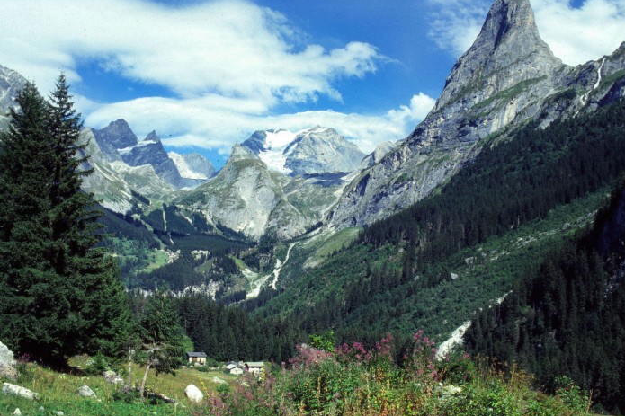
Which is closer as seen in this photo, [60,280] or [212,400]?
[212,400]

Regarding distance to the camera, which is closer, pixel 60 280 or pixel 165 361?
pixel 60 280

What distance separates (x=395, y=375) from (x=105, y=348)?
64.0ft

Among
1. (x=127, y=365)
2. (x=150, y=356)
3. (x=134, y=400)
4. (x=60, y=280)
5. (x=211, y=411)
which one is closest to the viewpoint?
(x=211, y=411)

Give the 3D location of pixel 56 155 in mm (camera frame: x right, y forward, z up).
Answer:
(-13340, 22985, 2712)

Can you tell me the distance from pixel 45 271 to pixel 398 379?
1805 cm

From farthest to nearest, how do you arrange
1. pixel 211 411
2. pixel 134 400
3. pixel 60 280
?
pixel 60 280 → pixel 134 400 → pixel 211 411

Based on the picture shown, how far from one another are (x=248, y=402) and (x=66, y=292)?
15.8 meters

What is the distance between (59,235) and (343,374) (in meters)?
18.7

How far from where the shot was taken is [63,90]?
2403 centimetres

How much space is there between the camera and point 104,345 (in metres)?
23.7

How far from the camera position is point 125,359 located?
91.2ft

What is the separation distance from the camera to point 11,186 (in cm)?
2262

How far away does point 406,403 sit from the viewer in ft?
31.2

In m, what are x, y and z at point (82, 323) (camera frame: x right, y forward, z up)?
(-10.96, 21.05, -5.52)

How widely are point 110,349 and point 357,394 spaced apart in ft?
66.9

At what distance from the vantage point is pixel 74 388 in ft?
53.1

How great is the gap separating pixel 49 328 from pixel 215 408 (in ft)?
51.8

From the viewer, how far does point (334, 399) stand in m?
9.02

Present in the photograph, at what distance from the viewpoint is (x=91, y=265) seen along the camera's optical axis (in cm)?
2249

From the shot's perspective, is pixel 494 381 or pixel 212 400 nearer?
pixel 212 400

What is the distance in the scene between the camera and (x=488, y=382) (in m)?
11.7

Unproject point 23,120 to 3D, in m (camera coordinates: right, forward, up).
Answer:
(-15.74, 24.05, 4.75)
